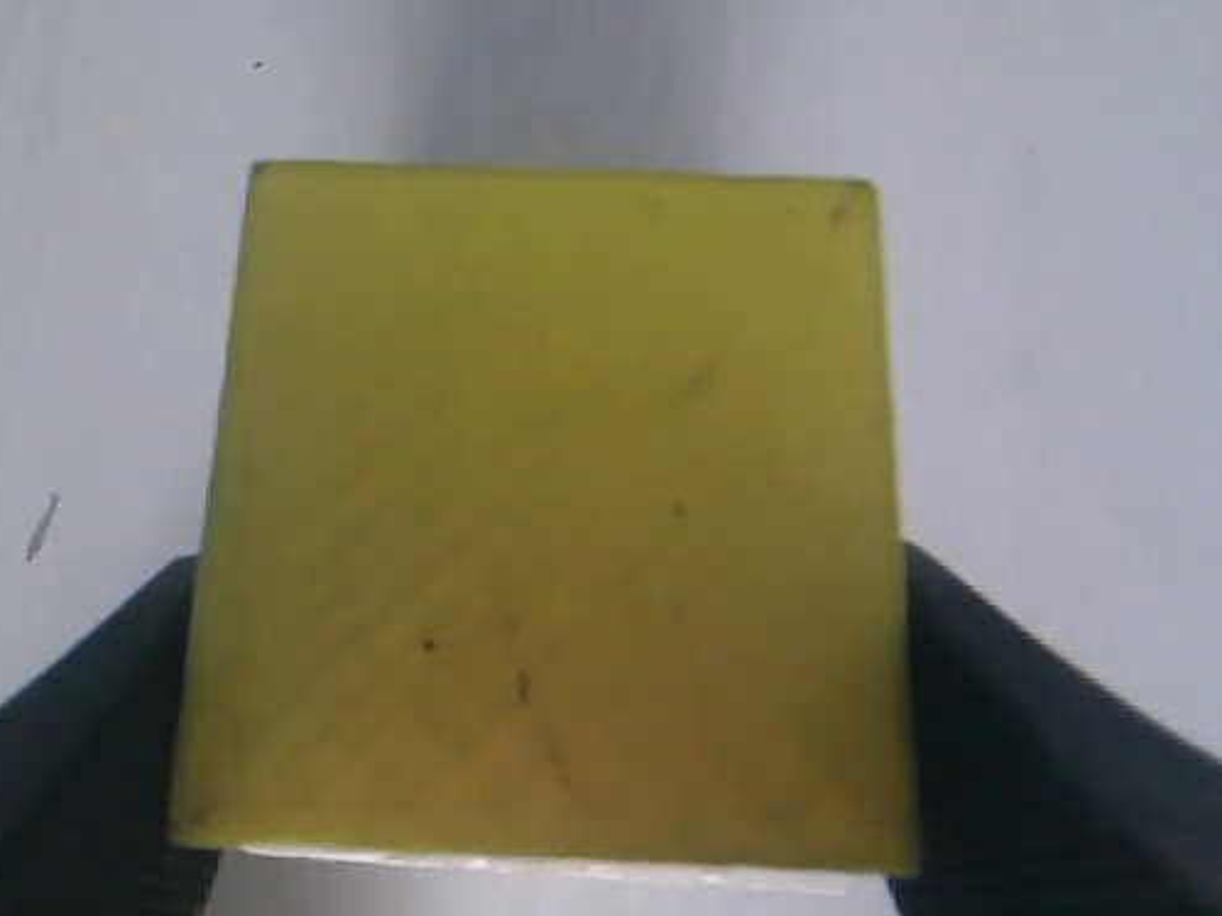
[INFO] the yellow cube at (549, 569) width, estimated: 6 cm
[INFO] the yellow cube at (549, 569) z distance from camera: 10 cm
